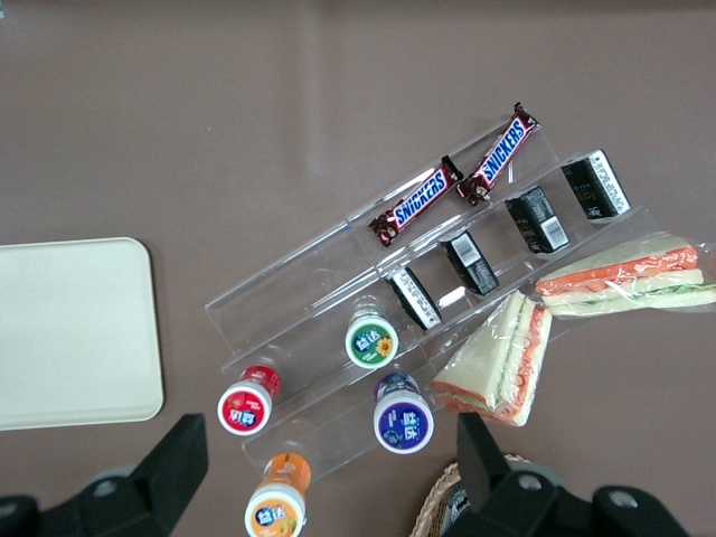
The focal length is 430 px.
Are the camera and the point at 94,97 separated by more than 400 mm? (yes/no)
Yes.
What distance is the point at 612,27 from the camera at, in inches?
23.4 in or so.
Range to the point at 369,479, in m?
Depth: 0.631 m.
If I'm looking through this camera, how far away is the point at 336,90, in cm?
Around 60.1 cm.
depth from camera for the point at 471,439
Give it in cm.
Approximately 11.8 cm.
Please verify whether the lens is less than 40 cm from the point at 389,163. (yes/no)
No.
